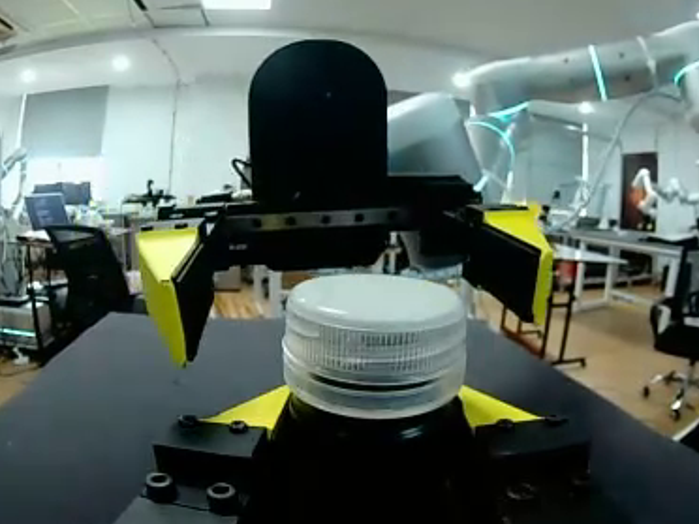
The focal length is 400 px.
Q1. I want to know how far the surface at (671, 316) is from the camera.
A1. 202.3 cm.

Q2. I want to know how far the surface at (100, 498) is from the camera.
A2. 22.3 cm.

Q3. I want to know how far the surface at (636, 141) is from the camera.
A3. 465.8 cm.

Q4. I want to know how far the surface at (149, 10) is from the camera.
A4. 240.8 cm.

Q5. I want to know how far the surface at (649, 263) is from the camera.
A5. 473.2 cm.

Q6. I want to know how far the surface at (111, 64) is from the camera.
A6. 325.9 cm.

